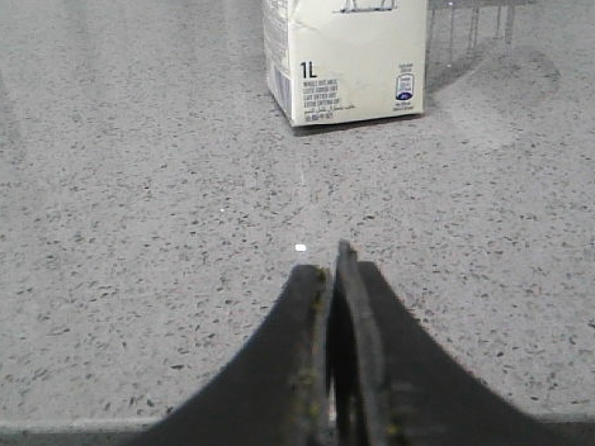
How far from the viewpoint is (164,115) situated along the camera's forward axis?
1.162ft

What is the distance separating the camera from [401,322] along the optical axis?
0.094 metres

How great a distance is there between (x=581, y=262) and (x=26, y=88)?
1.125 ft

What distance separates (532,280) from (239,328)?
0.336ft

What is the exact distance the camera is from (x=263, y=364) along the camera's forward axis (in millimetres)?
82

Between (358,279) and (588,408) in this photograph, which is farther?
(588,408)

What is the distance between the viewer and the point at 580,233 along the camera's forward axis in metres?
0.238

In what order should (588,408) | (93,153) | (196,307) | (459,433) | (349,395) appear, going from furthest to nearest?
(93,153) > (196,307) > (588,408) > (349,395) > (459,433)

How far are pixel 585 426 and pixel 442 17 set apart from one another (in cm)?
39.6

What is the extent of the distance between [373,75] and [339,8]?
0.130 feet

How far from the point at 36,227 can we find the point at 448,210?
6.71 inches

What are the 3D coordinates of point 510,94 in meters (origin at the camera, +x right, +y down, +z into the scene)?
(0.125, -0.075, 0.354)

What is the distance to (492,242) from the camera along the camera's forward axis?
0.776 feet

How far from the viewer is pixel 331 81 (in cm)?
30.8

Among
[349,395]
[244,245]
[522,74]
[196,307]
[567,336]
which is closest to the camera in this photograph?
[349,395]

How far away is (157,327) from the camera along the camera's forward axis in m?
0.212

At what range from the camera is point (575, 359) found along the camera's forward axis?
18.7 centimetres

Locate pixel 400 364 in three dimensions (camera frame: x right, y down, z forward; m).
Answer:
(0.013, 0.018, 0.080)

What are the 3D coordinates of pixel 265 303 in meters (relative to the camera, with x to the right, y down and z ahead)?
(-0.011, 0.027, 0.218)

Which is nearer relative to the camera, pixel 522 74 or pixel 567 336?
pixel 567 336

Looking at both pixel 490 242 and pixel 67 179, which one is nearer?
pixel 490 242

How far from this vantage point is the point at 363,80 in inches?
12.24
